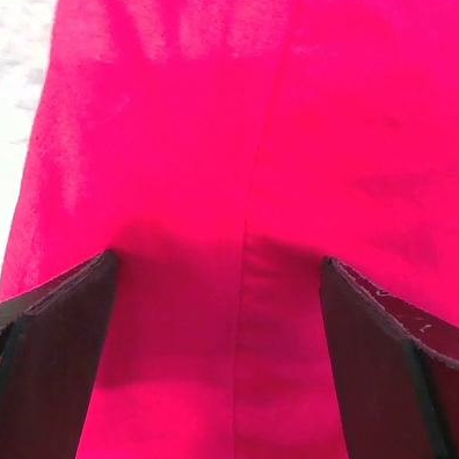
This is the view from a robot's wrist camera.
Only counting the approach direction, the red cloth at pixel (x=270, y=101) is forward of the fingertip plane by 45 mm.
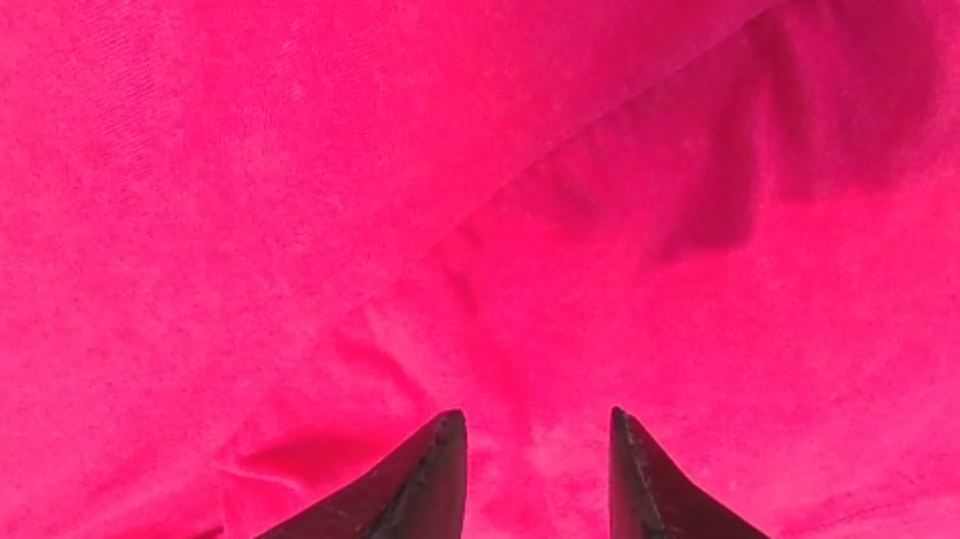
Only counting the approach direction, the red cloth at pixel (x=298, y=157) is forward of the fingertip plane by 36 mm.
